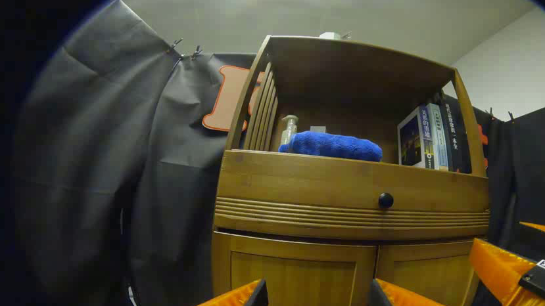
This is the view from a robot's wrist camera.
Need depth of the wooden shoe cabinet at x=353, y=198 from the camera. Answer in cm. around 30.7 cm
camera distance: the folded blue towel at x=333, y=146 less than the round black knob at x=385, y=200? no
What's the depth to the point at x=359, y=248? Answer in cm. around 27.7 cm
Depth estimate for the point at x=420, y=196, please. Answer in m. around 0.290 m
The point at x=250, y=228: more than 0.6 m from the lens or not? no
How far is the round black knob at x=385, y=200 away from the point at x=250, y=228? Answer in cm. around 22.1 cm
